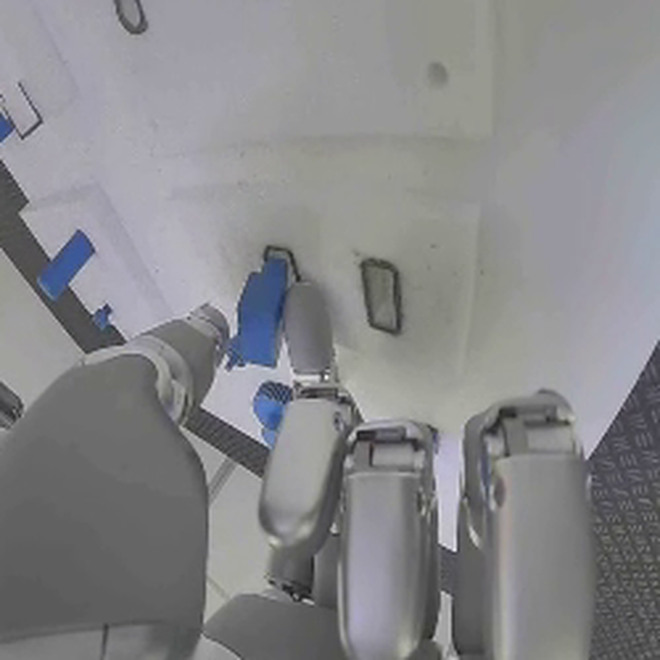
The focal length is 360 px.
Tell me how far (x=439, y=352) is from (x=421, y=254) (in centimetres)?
3.0

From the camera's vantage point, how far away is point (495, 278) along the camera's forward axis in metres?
0.093

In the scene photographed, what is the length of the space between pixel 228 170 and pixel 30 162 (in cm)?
18.6

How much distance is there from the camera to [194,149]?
107 mm

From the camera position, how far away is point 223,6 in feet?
0.235

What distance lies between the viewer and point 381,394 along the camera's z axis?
150mm

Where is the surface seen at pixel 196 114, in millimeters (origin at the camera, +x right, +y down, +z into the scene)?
(-37, -53, 97)

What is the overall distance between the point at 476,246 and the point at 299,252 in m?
0.055

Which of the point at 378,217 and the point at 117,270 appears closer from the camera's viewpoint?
the point at 378,217

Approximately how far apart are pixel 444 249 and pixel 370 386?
0.217ft

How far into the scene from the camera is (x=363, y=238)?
0.331ft

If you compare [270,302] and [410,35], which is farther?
[270,302]

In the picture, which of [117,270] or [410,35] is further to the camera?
[117,270]

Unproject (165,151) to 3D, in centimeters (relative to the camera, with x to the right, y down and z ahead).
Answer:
(-5.6, -5.2, 11.4)

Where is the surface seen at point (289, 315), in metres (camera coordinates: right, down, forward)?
(-0.013, -0.004, 0.117)

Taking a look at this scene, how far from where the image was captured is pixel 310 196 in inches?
4.03

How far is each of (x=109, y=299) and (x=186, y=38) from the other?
7.88 inches

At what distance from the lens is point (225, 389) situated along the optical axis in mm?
270

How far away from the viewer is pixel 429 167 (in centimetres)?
8.3

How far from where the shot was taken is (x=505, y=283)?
0.301 ft

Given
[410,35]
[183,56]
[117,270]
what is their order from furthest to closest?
[117,270], [183,56], [410,35]

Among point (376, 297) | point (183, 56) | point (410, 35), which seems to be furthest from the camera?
point (376, 297)

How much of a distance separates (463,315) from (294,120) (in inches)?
2.40
